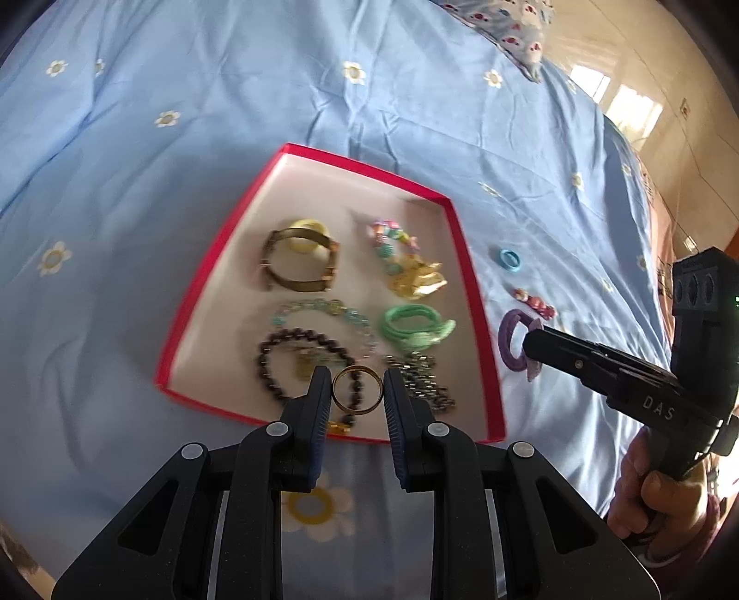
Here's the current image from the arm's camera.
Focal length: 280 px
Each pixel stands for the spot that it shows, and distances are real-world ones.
(1) Point 171,388 from point 192,88, distance? Answer in a sentence.
Solution: Measured point to point, point 171,388 and point 192,88 are 19.6 inches apart.
(2) Point 377,89 from point 541,141, distance? Answer in a sentence.
Solution: Measured point to point, point 377,89 and point 541,141 are 15.8 inches apart.
(3) Point 288,435 from point 335,362, distance? Answer in a sentence.
Solution: Measured point to point, point 288,435 and point 335,362 are 4.0 inches apart.
(4) What is the depth value of point 192,88? Answer in a sentence.
Solution: Relative to the camera, point 192,88 sits at a depth of 12.8 inches.
(5) Which of point 541,141 and point 171,388 is at the front, depth-wise? Answer in a sentence.
Solution: In this photo, of point 541,141 and point 171,388, the one closer to the camera is point 171,388.
(6) depth from camera for point 288,435
Answer in a sentence.
Solution: In this image, the depth of point 288,435 is roughly 2.9 inches.
